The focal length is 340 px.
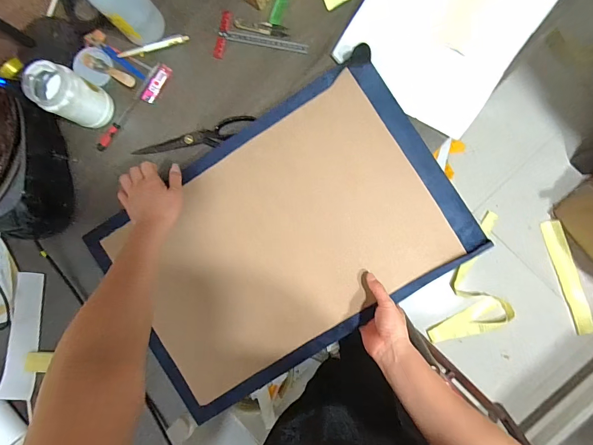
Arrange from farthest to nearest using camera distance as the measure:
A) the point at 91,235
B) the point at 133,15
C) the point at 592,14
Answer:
the point at 592,14, the point at 91,235, the point at 133,15

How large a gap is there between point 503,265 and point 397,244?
0.877 m

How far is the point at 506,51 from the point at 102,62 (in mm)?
717

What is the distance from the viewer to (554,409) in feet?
3.963

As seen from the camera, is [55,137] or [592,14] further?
[592,14]

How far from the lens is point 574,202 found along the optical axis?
3.976ft

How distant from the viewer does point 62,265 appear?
2.156ft

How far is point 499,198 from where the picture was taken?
1.247 metres

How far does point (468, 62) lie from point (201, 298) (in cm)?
62.3

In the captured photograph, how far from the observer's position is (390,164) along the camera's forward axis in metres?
0.583

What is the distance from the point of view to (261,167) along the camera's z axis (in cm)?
60.0

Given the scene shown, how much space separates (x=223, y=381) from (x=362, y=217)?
37.9cm

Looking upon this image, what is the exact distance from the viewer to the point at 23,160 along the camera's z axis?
57.6 centimetres

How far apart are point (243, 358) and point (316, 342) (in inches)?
5.33

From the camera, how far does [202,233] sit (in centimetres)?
61.3

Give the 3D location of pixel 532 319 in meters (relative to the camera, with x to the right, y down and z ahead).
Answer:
(0.851, 0.349, 1.234)

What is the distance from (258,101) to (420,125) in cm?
29.3

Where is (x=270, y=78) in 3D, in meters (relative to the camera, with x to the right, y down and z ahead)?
(-0.048, -0.262, 0.623)

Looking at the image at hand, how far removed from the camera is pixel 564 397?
1.207 m

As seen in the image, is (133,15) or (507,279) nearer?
(133,15)

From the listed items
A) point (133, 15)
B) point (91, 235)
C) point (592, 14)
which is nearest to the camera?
point (133, 15)

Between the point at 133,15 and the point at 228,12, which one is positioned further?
the point at 228,12

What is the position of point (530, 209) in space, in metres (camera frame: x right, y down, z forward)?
(0.844, -0.047, 1.238)
